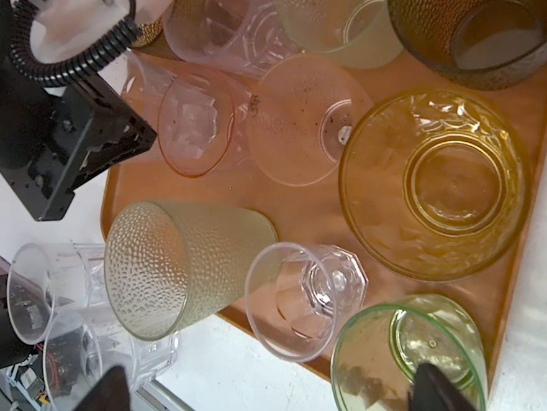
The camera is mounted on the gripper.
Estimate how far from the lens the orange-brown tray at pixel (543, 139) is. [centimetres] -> around 24.0 centimetres
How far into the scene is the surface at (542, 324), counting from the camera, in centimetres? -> around 25.0 centimetres
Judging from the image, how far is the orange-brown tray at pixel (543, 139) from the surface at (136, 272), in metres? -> around 0.252 metres
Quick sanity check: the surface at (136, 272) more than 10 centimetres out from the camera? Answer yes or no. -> yes
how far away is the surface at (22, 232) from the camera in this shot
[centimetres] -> around 57.0 centimetres
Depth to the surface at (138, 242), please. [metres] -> around 0.262 metres
